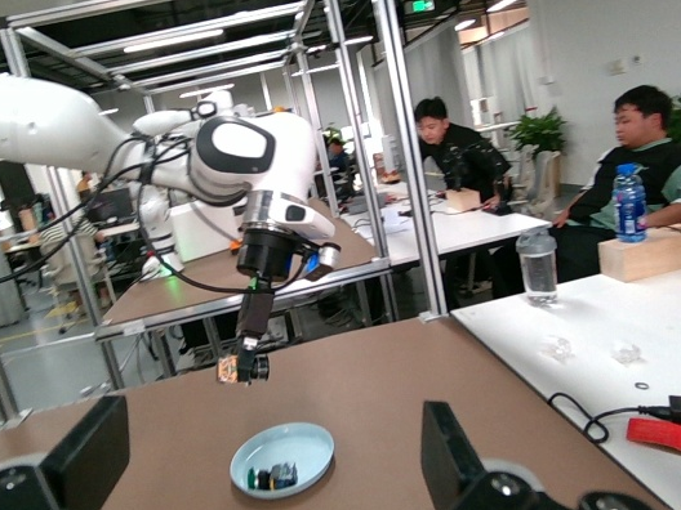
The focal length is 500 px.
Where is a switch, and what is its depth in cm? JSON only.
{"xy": [228, 368], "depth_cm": 66.0}
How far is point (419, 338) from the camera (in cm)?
125.6
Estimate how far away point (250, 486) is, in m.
0.820
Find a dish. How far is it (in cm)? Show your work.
Pixel: (316, 433)
Edge pixels: (231, 478), (333, 444)
Span in the image = sqrt((333 - 231)^2 + (478 - 444)^2) = 108 px
Real span: about 18.3 cm
Distance = focal length * real span / span in the image = 500 * 18.3 / 108 = 84.7 cm
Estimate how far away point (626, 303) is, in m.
1.208
